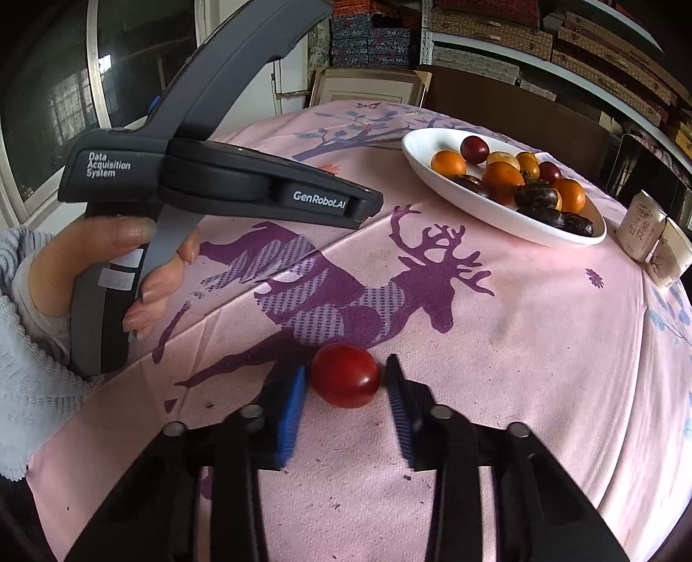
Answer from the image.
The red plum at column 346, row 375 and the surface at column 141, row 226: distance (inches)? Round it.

4 in

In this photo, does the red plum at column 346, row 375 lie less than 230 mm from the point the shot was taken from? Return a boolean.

True

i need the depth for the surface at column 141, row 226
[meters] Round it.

0.08 m

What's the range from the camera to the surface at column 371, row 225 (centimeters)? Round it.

20 cm

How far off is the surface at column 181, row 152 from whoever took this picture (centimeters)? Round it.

6 cm

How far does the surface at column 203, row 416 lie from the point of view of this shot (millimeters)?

108 mm

